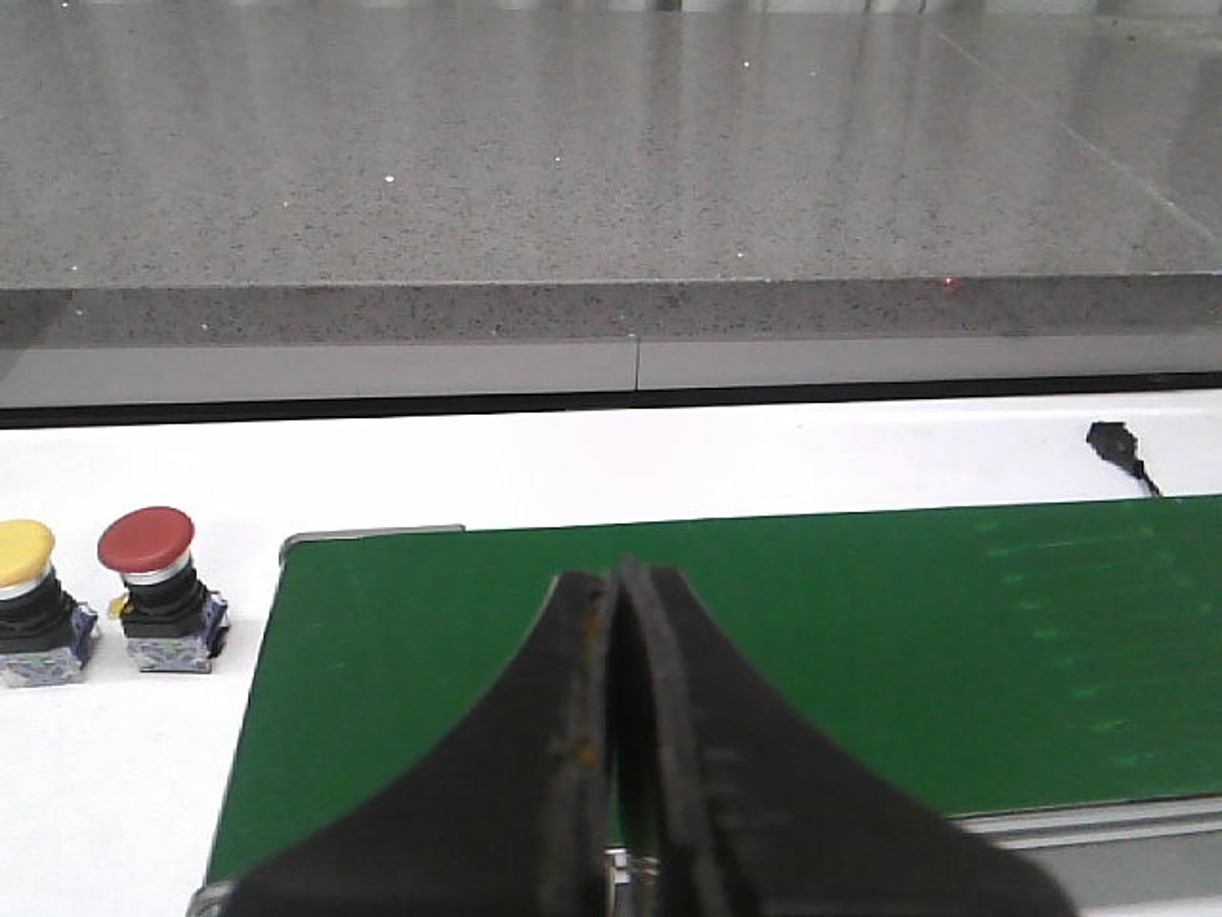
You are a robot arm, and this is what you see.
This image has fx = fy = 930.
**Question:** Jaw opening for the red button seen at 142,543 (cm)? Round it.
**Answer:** I'd put it at 4 cm.

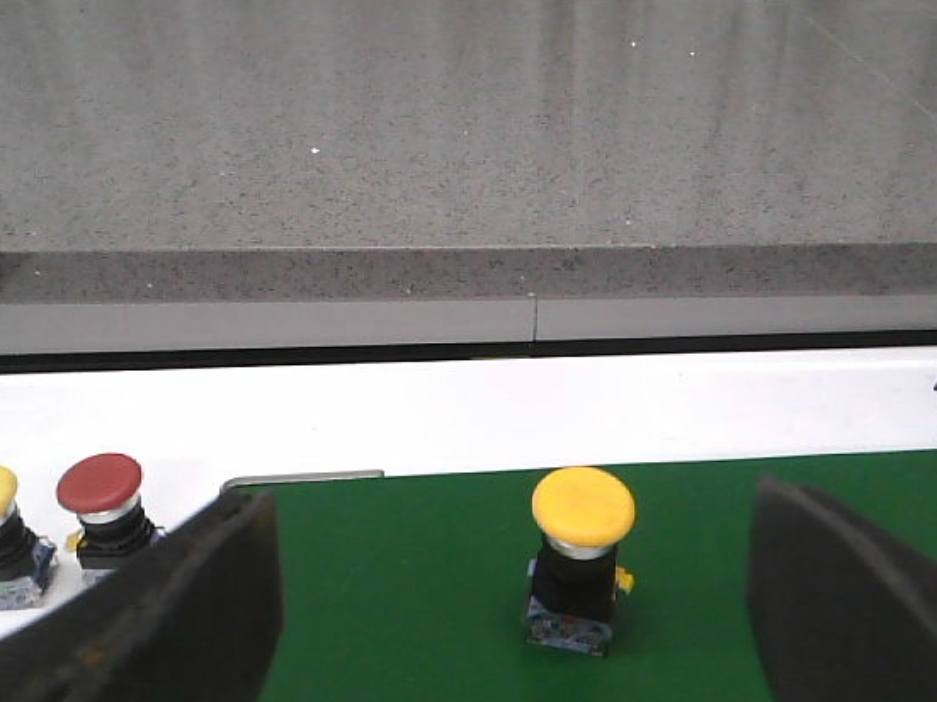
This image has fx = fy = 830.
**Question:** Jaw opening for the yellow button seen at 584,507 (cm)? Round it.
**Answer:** I'd put it at 4 cm.

